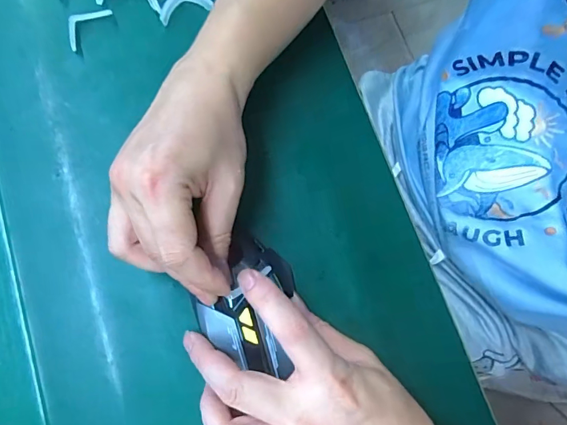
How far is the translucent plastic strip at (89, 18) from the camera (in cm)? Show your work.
Endpoints: (110, 9), (71, 50)
True span ≈ 4.7 cm
Span in pixels = √((110 - 71)² + (50 - 9)²) = 57 px
Focal length ≈ 410 px
Distance from the camera = focal length · true span / span in pixels = 410 · 4.7 / 57 = 33.8 cm
